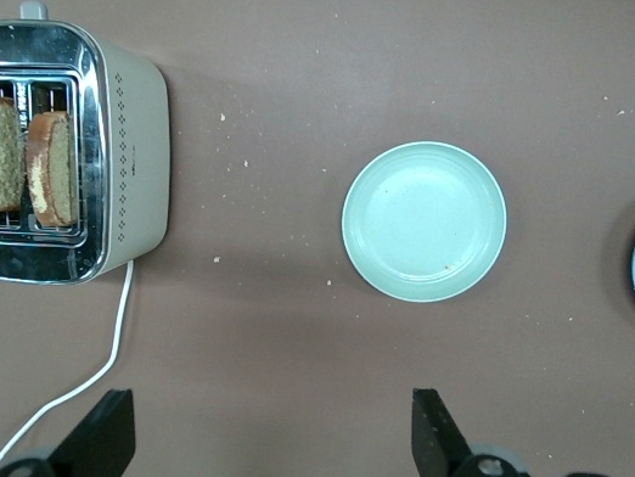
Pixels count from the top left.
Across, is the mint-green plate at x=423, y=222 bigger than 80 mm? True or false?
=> true
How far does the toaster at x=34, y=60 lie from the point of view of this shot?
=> 422 mm
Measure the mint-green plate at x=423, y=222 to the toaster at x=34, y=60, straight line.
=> 451 mm
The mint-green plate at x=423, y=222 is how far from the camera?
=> 589 mm
